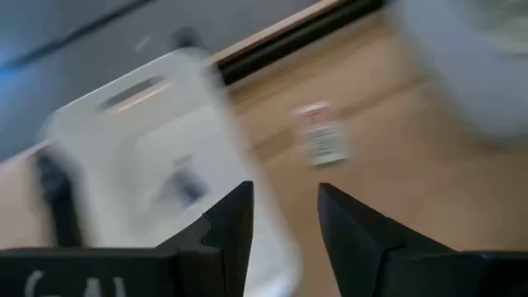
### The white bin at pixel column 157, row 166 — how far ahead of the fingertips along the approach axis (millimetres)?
The white bin at pixel column 157, row 166: 158 mm.

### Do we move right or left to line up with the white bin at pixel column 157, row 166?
Left for the white bin at pixel column 157, row 166.

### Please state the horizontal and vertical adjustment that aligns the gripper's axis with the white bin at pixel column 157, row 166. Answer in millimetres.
Move the gripper 123 mm to the left and 53 mm down.

